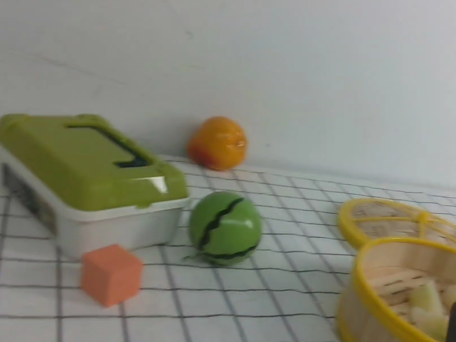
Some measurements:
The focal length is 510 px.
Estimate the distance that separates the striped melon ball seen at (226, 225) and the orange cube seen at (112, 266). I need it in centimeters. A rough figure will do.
roughly 12 centimeters

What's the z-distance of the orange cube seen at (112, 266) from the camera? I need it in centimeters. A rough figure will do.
roughly 42 centimeters

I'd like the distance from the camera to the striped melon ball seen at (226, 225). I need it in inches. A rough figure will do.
roughly 20 inches

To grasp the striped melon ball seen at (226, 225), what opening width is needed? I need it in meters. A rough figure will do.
roughly 0.07 meters

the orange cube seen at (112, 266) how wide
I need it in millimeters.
roughly 52 millimeters

